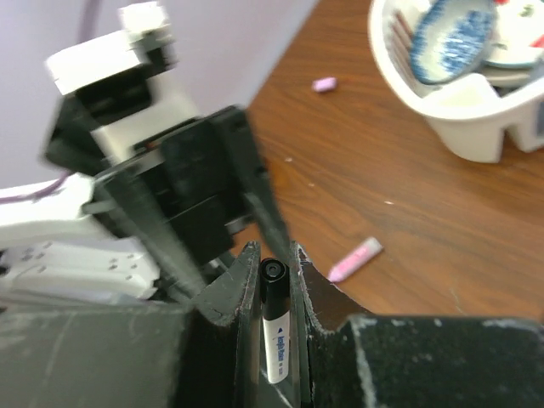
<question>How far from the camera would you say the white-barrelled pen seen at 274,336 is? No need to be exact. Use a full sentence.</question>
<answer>From the viewpoint of this photo, the white-barrelled pen seen at 274,336 is 6 inches away.</answer>
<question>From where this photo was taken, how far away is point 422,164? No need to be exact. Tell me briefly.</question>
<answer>From the lens, point 422,164 is about 20 inches away.</answer>
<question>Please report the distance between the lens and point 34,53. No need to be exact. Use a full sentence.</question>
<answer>Judging by eye, point 34,53 is 22 inches from the camera.</answer>
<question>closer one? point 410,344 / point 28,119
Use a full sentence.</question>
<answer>Checking point 410,344 against point 28,119, the one with less depth is point 410,344.</answer>
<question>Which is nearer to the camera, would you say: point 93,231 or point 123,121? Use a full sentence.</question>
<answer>From the camera's viewpoint, the closer of point 93,231 and point 123,121 is point 123,121.</answer>
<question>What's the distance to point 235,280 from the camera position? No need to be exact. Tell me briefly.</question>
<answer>The photo places point 235,280 at a depth of 4 inches.</answer>
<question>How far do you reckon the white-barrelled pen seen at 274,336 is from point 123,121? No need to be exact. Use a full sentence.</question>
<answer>In the real scene, the white-barrelled pen seen at 274,336 and point 123,121 are separated by 6 inches, point to point.</answer>
